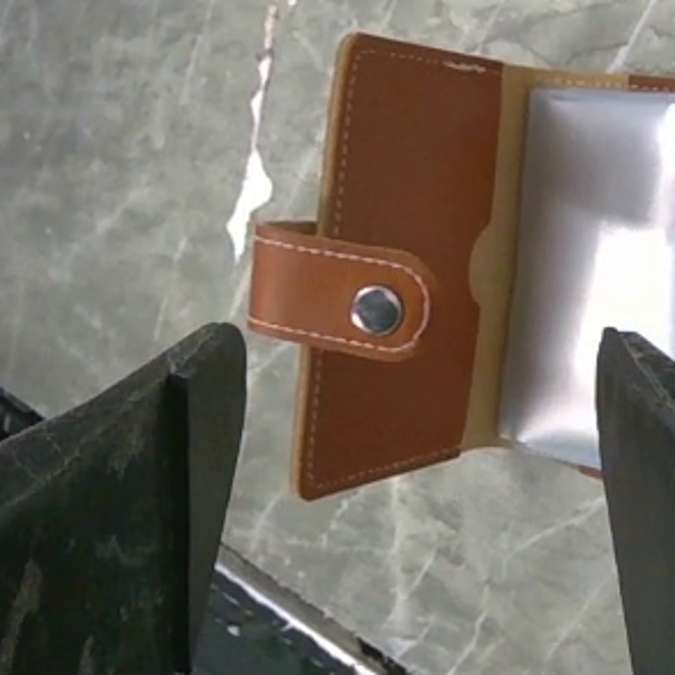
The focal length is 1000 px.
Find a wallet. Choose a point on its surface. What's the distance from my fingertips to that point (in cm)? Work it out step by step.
Where the fingertips would meet: at (419, 349), depth ≈ 14.9 cm
Wallet: at (558, 203), depth ≈ 24.9 cm
Forward = object depth - fingertip depth = 24.9 - 14.9 = 10.0 cm
Right of the fingertips ≈ 3.1 cm
Down from the fingertips ≈ -2.3 cm
Straight-line distance = sqrt(forward^2 + right^2 + down^2) = sqrt(10.0^2 + 3.1^2 + (-2.3)^2) = 10.7 cm
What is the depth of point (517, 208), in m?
0.253
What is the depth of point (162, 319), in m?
0.380
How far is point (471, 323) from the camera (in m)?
0.247
